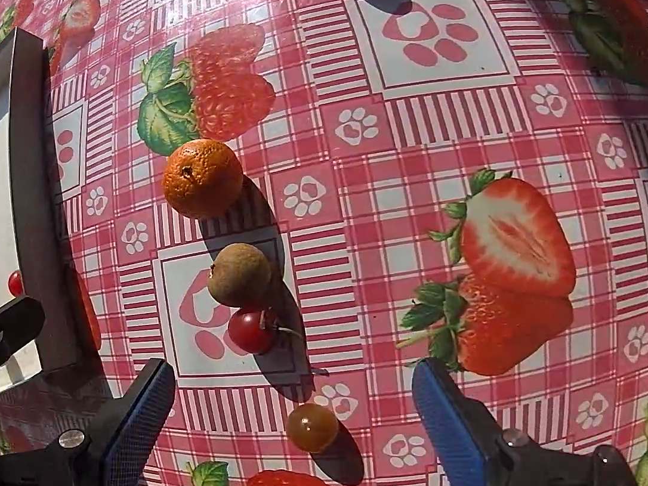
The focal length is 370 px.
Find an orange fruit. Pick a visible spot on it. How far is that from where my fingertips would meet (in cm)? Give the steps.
Where the fingertips would meet: at (295, 368), depth: about 12.9 cm
Orange fruit: at (203, 173), depth: about 14.8 cm
Forward = object depth - fingertip depth = 14.8 - 12.9 = 1.9 cm
Right of the fingertips: about -3.9 cm
Down from the fingertips: about -7.6 cm
Total distance = sqrt(forward^2 + right^2 + down^2) = sqrt(1.9^2 + (-3.9)^2 + (-7.6)^2) = 8.8 cm
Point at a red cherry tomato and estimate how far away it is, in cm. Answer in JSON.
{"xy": [249, 330], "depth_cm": 15.1}
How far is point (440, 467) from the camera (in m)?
0.145
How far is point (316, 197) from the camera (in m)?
0.163
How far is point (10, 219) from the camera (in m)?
0.227
